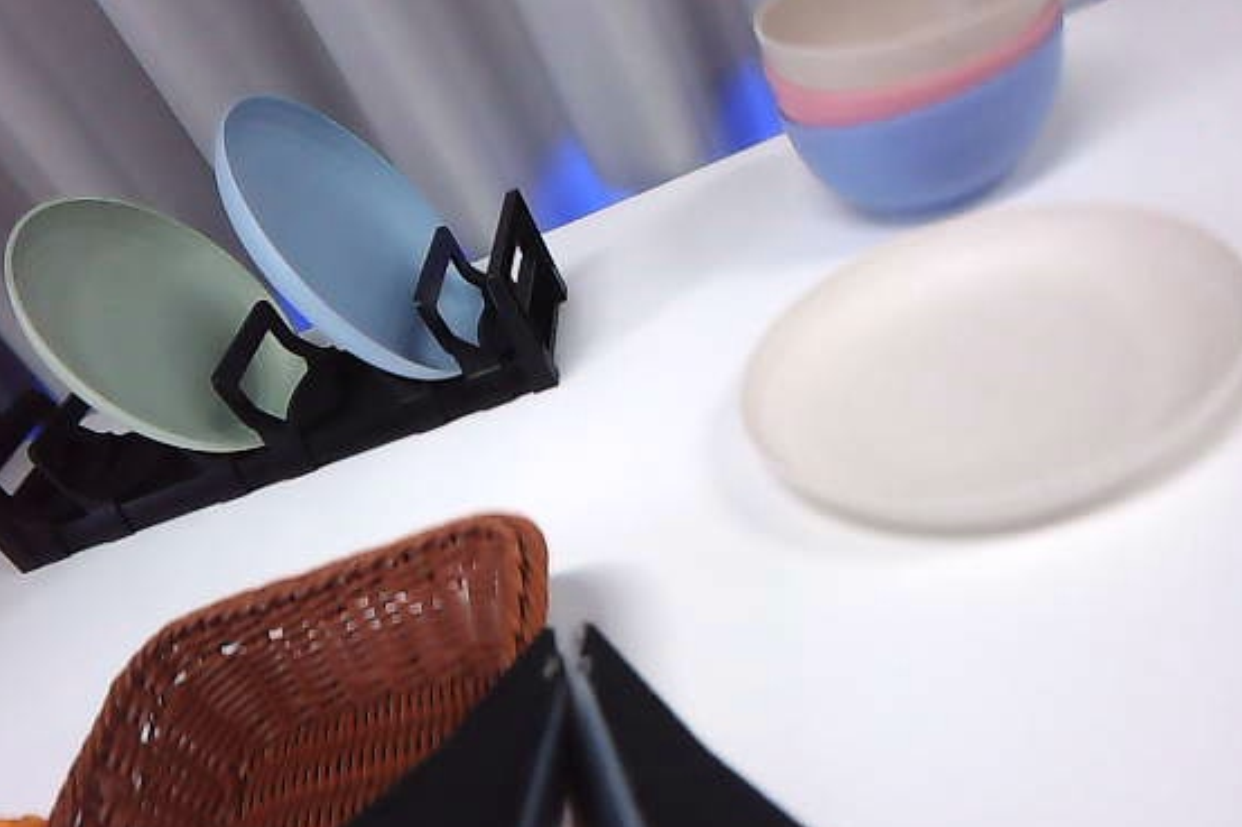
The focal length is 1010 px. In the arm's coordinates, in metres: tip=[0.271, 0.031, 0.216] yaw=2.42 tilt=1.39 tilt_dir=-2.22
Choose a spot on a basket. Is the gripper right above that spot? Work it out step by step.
Basket: at (308, 698)
Spot straight below the gripper: below the image
Error right in the image: about -0.189 m
Error up in the image: about 0.218 m
Image right, in the arm's axes = (cos(yaw), sin(yaw)) = (cos(2.42), sin(2.42)) = (-0.751, 0.661)
Image up, in the arm's axes = (-sin(yaw), cos(yaw)) = (-0.661, -0.751)
Move = error right * image right + error up * image up = -0.189 * (-0.751, 0.661) + 0.218 * (-0.661, -0.751) = (-0.002, -0.289) m
Goal = tip + move = (0.271, 0.031) + (-0.002, -0.289) = (0.269, -0.258) m
Distance to move = sqrt((-0.002)^2 + (-0.289)^2) = 0.289 m
Lined up (within 0.02 m)? 0.289 >= 0.02, so no
